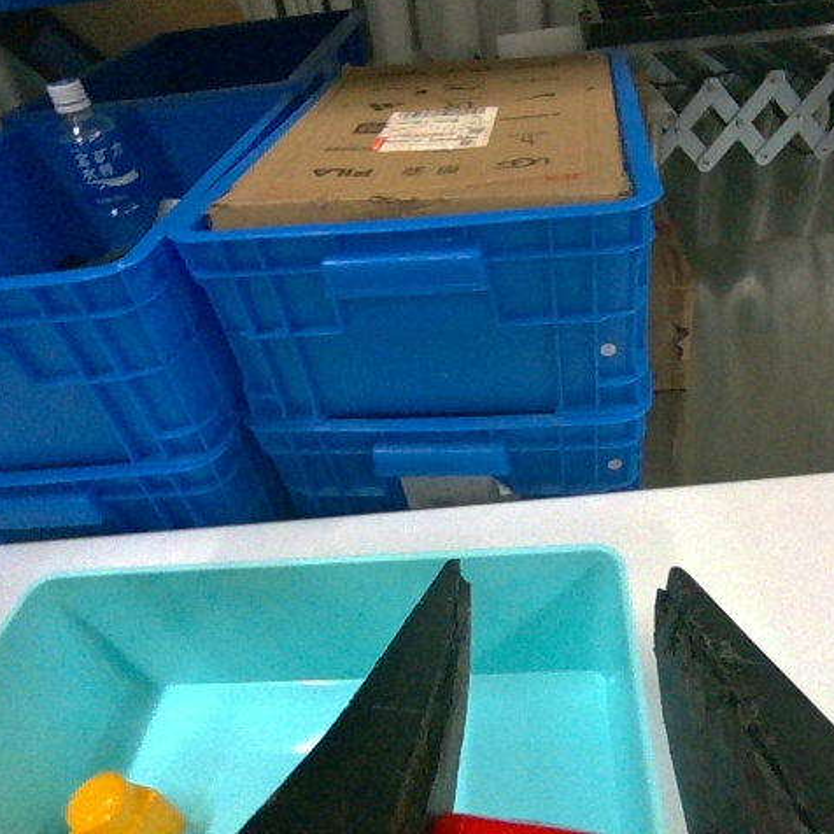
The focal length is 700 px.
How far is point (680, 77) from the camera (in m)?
1.159
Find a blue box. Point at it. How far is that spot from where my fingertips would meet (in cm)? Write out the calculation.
Where the fingertips would meet: at (560, 587), depth ≈ 10.1 cm
Blue box: at (484, 312), depth ≈ 46.6 cm
Forward = object depth - fingertip depth = 46.6 - 10.1 = 36.5 cm
Right of the fingertips ≈ -1.8 cm
Down from the fingertips ≈ -10.0 cm
Distance = sqrt(forward^2 + right^2 + down^2) = sqrt(36.5^2 + (-1.8)^2 + (-10.0)^2) = 37.9 cm
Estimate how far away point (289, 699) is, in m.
0.411
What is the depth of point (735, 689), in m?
0.075
